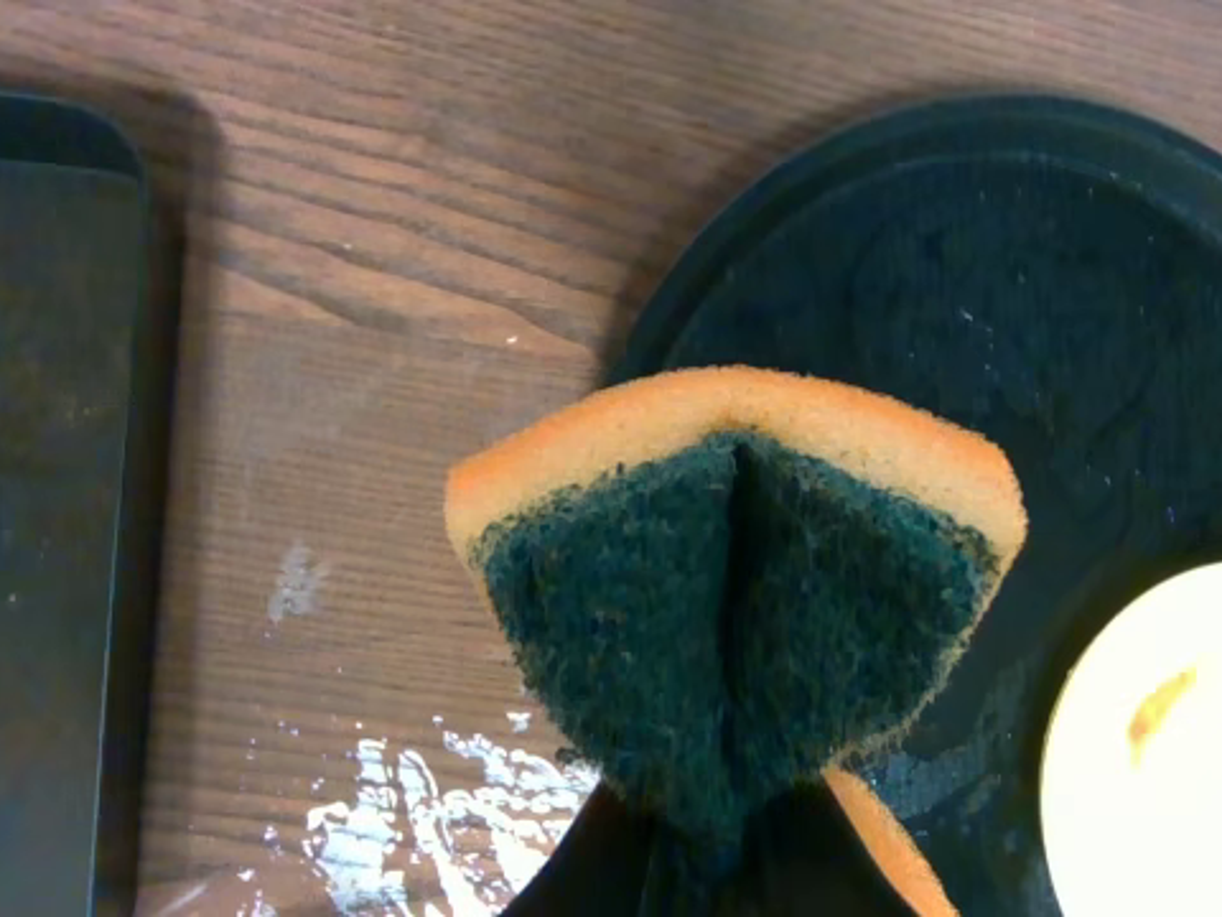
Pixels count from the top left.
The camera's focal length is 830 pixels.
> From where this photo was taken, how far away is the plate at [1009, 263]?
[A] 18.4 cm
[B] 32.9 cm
B
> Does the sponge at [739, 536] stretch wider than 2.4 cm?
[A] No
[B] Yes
B
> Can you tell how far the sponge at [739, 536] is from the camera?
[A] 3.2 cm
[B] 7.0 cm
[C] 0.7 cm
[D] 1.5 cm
B
